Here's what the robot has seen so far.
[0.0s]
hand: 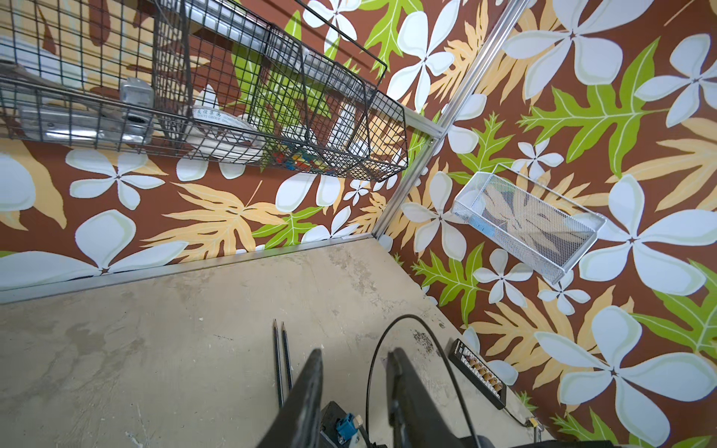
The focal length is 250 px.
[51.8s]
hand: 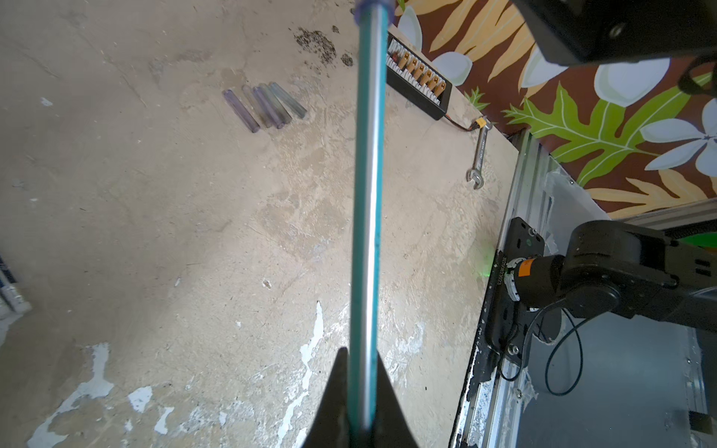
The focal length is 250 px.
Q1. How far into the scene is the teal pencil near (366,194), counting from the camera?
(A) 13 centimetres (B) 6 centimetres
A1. B

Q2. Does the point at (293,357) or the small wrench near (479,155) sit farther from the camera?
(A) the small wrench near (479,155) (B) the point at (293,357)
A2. A

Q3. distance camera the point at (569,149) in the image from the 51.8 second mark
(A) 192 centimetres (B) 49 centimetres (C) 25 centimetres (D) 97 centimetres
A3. B

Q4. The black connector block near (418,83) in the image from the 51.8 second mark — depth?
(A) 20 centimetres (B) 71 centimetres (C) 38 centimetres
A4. C

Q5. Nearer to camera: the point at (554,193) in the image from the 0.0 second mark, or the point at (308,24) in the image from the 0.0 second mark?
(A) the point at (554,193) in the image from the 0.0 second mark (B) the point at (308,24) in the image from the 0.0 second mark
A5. B

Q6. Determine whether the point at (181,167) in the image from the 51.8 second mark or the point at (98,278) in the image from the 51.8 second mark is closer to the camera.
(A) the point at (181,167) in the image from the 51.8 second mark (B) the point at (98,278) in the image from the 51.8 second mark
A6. B

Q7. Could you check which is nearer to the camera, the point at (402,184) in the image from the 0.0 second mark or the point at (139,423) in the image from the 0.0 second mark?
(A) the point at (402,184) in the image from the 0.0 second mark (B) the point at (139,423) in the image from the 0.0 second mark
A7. B

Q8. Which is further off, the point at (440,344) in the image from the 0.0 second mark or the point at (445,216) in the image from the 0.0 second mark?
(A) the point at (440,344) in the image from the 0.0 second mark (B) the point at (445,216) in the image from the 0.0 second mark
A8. B

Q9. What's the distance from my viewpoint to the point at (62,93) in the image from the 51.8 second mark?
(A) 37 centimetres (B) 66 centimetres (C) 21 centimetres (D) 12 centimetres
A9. C

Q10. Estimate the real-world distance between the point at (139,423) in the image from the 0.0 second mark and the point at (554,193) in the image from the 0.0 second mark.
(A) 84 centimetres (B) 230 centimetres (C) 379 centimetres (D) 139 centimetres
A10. A

